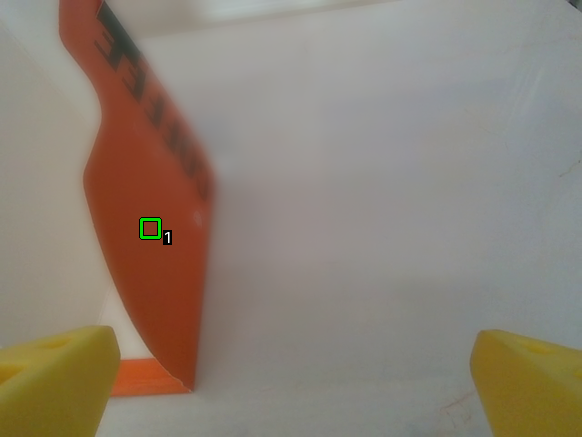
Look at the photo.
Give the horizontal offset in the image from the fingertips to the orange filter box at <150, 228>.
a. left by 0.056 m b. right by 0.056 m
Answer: a
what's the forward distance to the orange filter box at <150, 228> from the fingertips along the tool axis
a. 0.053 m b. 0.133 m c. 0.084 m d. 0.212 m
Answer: a
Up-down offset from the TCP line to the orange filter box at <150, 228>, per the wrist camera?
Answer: Up by 0.006 m
